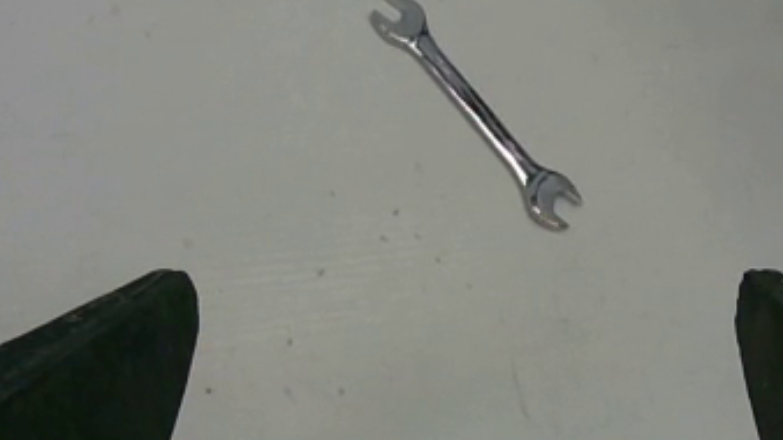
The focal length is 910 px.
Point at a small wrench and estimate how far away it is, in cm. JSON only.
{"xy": [543, 186], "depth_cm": 47.8}
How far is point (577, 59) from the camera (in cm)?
52.2
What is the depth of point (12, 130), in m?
0.376
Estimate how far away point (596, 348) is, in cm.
46.4
